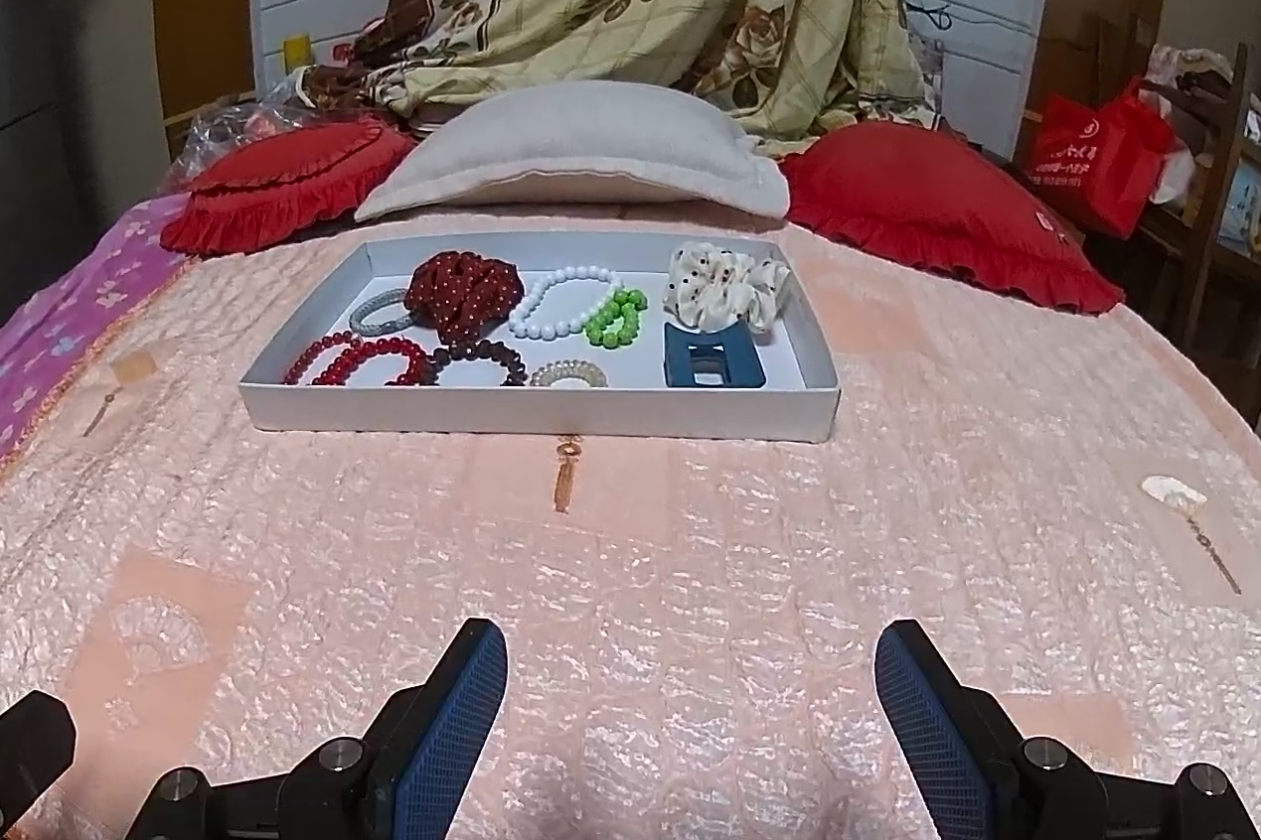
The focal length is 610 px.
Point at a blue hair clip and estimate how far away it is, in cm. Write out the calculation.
Location: (711, 362)
Edge pixels: (664, 354), (758, 354)
Span in the image = 758 - 664 = 94 px
Physical span ≈ 5.2 cm
Depth = focal length * physical span / span in the image = 610 * 5.2 / 94 = 33.7 cm
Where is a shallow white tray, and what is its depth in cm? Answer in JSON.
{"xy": [538, 417], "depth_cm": 30.7}
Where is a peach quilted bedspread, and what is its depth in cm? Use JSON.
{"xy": [677, 611], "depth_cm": 23.8}
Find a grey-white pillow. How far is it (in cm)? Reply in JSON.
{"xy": [577, 159], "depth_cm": 51.2}
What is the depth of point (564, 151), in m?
0.51
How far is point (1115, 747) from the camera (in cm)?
18.9
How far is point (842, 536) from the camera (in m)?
0.28
